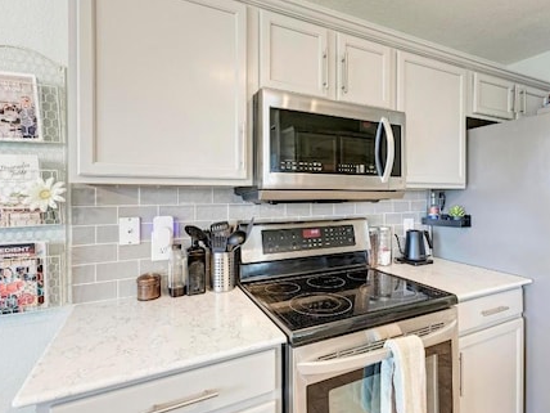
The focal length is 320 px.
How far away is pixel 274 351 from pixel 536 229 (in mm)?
1453

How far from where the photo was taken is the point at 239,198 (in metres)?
1.66

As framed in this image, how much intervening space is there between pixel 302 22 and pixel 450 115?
3.47ft

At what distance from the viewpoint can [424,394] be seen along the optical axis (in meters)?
1.19

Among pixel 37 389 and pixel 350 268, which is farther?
pixel 350 268

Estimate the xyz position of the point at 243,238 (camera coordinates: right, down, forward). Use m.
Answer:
(-0.14, 0.15, 1.53)

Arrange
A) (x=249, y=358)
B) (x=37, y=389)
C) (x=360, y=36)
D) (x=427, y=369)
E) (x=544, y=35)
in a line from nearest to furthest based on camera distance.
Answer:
(x=37, y=389) < (x=249, y=358) < (x=427, y=369) < (x=360, y=36) < (x=544, y=35)

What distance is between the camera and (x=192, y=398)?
950mm

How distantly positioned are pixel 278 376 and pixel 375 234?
1.13m

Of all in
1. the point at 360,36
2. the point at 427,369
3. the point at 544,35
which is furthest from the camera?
the point at 544,35

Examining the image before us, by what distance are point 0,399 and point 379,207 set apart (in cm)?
202

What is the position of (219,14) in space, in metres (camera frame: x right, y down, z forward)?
(-0.22, -0.77, 1.26)

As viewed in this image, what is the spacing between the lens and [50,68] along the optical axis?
137cm

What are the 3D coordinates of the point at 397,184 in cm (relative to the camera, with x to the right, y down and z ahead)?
(63, -11, 160)

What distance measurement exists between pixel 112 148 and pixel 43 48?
0.62 m

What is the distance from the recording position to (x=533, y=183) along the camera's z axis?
5.13 ft

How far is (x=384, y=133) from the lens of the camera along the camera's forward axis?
153 cm

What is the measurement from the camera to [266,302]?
4.35ft

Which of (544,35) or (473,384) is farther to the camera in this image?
(544,35)

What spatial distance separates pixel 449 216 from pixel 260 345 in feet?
5.11

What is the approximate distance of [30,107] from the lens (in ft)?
4.34

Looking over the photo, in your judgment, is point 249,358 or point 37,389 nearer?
point 37,389

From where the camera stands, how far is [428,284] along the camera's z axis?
1538 mm
